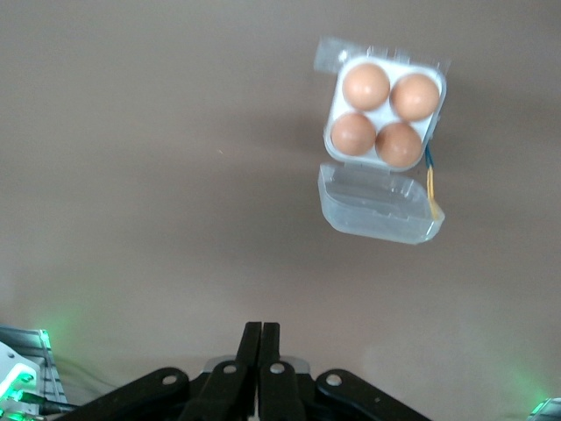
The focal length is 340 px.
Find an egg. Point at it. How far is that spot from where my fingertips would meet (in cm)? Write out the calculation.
Where the fingertips would meet: at (261, 342), depth: about 16.4 cm
Egg: at (365, 82), depth: about 30.8 cm
Forward = object depth - fingertip depth = 30.8 - 16.4 = 14.4 cm
Right of the fingertips: about 8.5 cm
Down from the fingertips: about -18.2 cm
Straight-line distance = sqrt(forward^2 + right^2 + down^2) = sqrt(14.4^2 + 8.5^2 + (-18.2)^2) = 24.7 cm
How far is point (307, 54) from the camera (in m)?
0.33
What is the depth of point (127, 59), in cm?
34.1
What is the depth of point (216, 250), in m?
0.45
